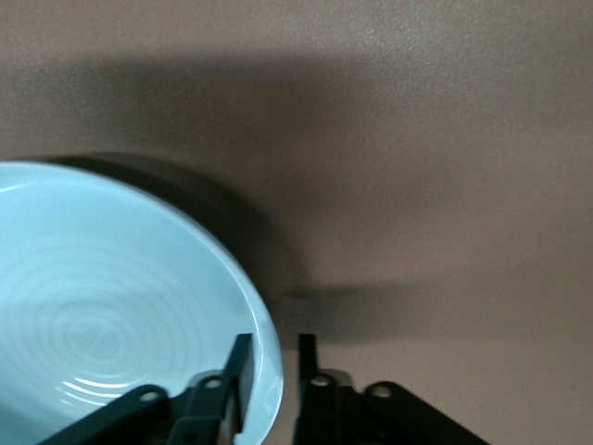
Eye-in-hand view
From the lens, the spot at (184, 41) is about 125 millimetres away.
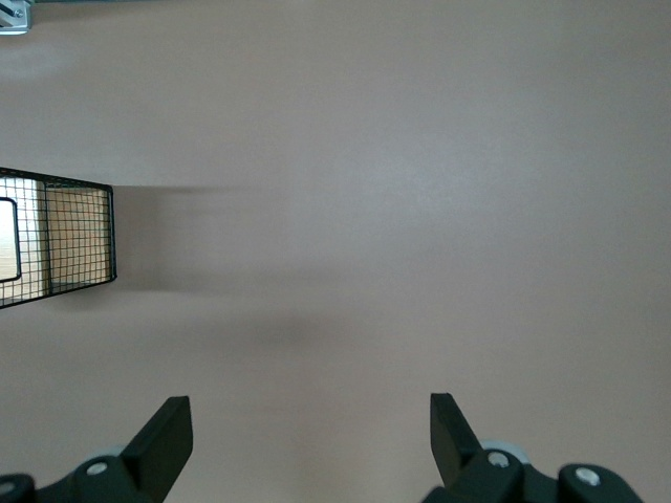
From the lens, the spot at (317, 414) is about 679 millimetres away.
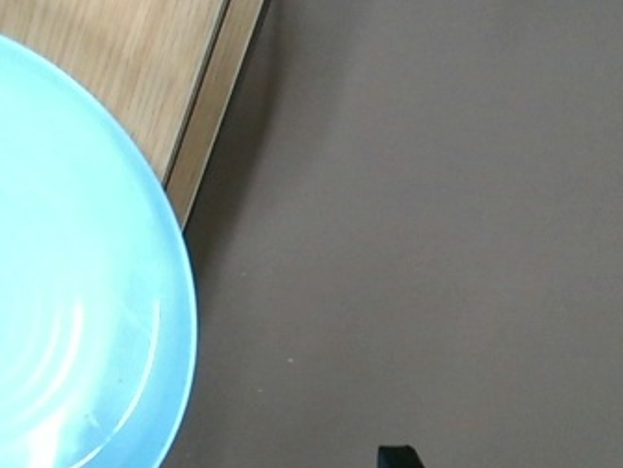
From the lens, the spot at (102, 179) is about 209 millimetres away.
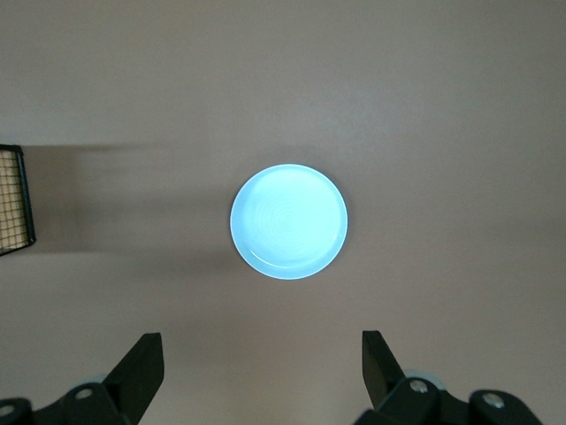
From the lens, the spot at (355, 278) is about 574 millimetres away.
